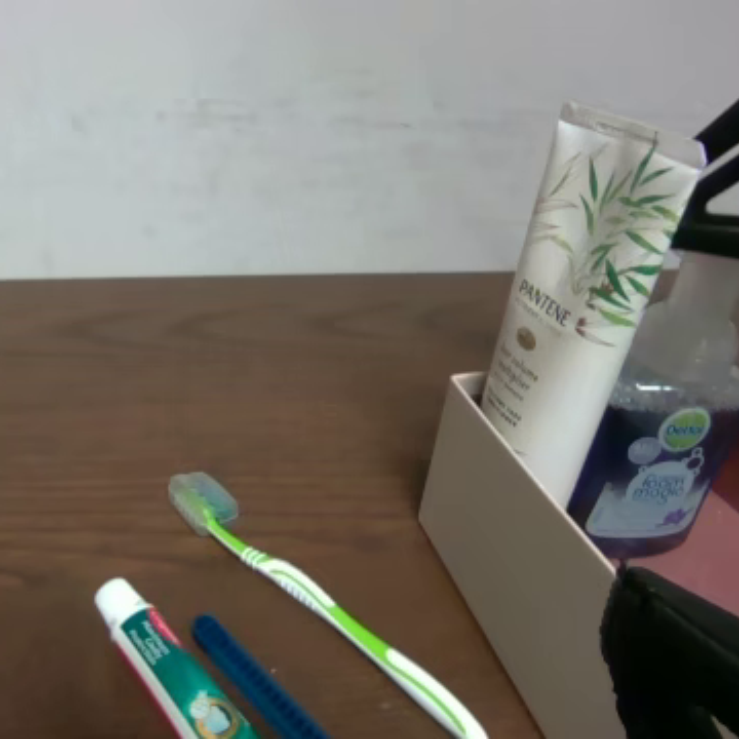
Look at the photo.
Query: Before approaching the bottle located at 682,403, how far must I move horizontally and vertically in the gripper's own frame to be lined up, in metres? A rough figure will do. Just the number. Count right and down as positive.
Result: (0.18, 0.07)
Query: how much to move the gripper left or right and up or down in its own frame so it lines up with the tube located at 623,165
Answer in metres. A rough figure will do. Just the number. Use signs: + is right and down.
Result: (0.12, -0.04)
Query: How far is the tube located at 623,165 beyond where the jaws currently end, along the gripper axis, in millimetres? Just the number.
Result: 166
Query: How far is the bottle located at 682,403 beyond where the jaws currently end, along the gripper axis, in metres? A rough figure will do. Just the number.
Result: 0.19
